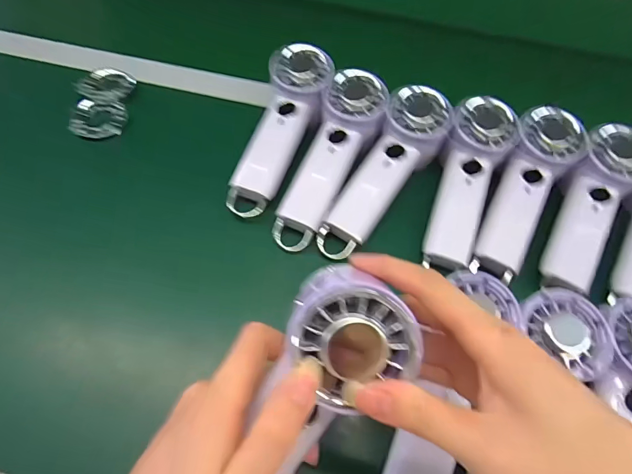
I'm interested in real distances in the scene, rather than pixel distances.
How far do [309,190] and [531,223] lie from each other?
0.211 metres

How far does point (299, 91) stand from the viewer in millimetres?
407

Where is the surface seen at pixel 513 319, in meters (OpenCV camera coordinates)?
(0.143, 0.060, 0.287)

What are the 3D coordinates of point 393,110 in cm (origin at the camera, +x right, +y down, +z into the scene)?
(7.6, -12.4, 38.8)

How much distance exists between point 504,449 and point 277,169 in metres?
0.301

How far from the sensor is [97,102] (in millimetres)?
449

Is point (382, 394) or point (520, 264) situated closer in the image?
point (382, 394)

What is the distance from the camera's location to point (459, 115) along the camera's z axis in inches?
15.27

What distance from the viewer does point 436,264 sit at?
0.360 m

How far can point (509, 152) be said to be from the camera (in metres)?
0.388

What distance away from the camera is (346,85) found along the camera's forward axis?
0.401 m

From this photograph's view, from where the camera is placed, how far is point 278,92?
1.349 ft

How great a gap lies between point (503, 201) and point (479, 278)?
0.117m

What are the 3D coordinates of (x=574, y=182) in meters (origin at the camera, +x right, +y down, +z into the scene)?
(0.251, -0.053, 0.383)

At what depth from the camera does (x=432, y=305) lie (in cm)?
19.4

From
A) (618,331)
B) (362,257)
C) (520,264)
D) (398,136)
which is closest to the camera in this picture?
(362,257)

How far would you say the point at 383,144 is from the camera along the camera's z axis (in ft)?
1.283

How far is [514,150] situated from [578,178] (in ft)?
0.217

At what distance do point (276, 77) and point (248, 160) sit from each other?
0.096 m

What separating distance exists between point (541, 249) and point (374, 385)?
0.274 metres

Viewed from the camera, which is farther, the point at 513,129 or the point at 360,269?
the point at 513,129

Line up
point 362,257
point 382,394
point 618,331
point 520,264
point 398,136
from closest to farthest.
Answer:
point 382,394 → point 362,257 → point 618,331 → point 520,264 → point 398,136

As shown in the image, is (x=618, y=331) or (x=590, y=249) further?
(x=590, y=249)
